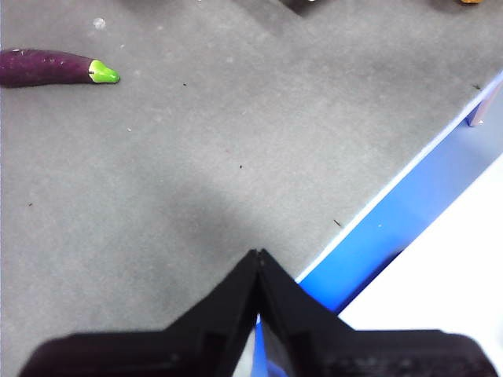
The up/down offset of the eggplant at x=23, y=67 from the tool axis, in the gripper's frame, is 6 centimetres up.
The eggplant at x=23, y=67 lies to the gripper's left.
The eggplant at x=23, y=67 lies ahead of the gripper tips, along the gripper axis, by 34 centimetres.
